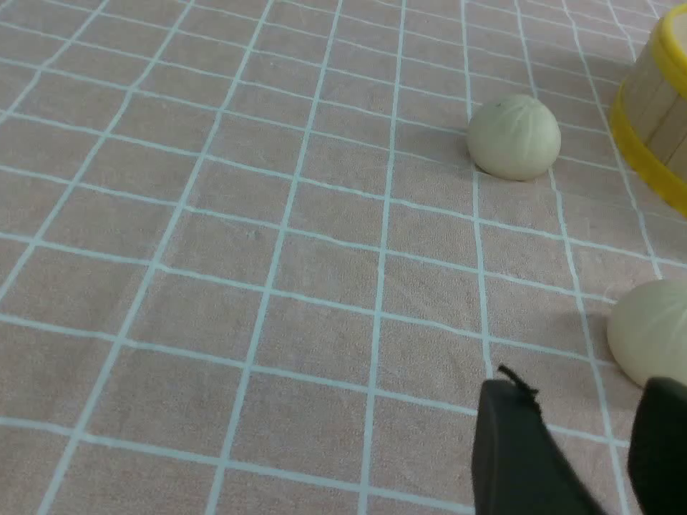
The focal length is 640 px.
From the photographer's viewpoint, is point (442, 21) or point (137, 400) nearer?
point (137, 400)

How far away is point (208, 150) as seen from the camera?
1.059 feet

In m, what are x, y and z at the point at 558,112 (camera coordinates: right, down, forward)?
(0.146, -0.099, 0.445)

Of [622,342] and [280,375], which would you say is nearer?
[280,375]

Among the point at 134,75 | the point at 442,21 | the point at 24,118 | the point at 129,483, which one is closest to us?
the point at 129,483

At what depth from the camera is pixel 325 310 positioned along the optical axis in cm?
26.6

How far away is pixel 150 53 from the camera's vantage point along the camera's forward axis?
37.5cm

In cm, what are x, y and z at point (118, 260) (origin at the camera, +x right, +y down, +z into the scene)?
(-9.0, 0.1, 25.8)

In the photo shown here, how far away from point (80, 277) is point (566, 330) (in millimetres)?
208

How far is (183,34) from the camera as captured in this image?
15.71 inches

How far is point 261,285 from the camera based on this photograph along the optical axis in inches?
10.50

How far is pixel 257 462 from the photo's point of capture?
21.1cm

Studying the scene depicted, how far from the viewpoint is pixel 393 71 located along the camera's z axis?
431 mm

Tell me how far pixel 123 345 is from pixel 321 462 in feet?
0.269

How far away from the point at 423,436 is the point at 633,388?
104mm

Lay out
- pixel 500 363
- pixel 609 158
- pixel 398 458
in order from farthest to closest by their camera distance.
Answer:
pixel 609 158 > pixel 500 363 > pixel 398 458

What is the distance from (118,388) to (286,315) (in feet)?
0.231

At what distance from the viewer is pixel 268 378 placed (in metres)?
0.236

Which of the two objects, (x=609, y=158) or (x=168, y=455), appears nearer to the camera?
(x=168, y=455)

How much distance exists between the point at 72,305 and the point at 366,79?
0.248 m

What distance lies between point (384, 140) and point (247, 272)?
137 mm

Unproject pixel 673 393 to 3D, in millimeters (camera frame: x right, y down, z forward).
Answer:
(54, 23, 108)

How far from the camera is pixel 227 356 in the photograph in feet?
0.780
